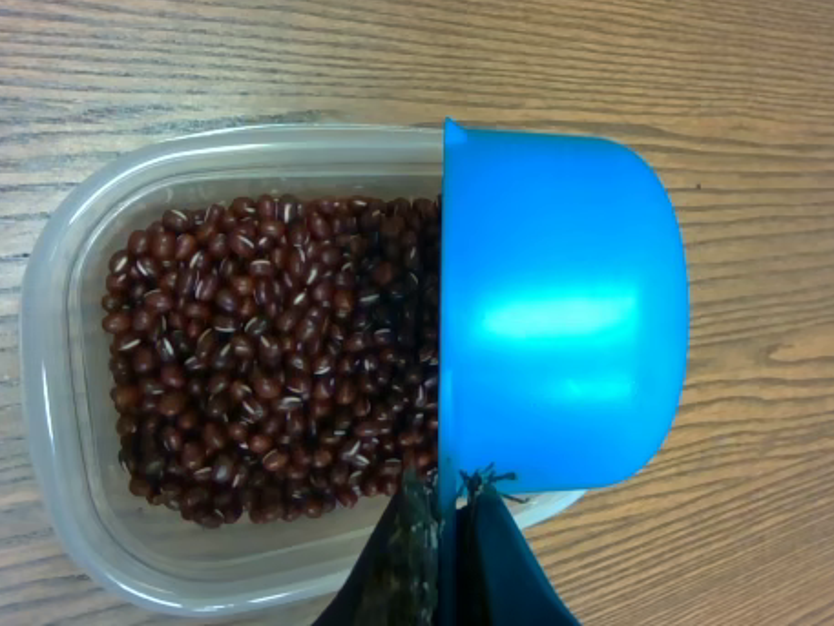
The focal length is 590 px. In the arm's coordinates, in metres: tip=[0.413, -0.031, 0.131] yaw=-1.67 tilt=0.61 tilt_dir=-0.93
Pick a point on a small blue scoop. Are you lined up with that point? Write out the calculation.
Small blue scoop: pixel (566, 294)
Going straight down, the gripper lands at: (330, 408)
Gap right in the image ≈ 0.020 m
Gap up in the image ≈ 0.035 m
Image right, in the arm's axes = (cos(yaw), sin(yaw)) = (cos(-1.67), sin(-1.67)) = (-0.099, -0.995)
Image up, in the arm's axes = (-sin(yaw), cos(yaw)) = (0.995, -0.099)
Move = gap right · image right + gap up · image up = 0.020 · (-0.099, -0.995) + 0.035 · (0.995, -0.099) = (0.033, -0.023) m
New position = tip + move = (0.413, -0.031) + (0.033, -0.023) = (0.446, -0.054) m
Distance to move = √(0.033² + (-0.023)²) = 0.040 m
Lined up (within 0.02 m)? 0.040 ≥ 0.02, so no
